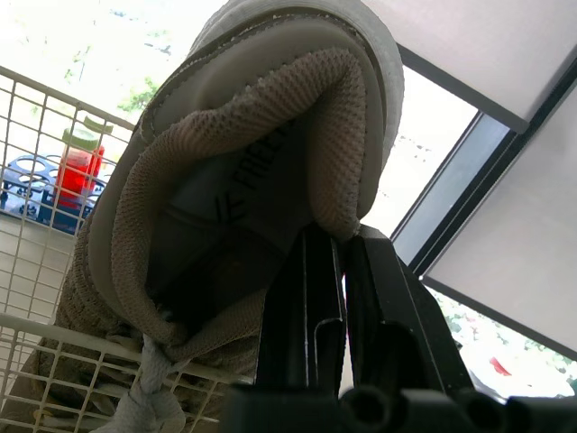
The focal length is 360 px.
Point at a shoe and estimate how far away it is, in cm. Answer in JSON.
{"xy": [273, 155], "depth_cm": 8.8}
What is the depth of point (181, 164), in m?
0.076
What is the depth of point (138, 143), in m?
0.081
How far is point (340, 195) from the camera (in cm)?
7.4
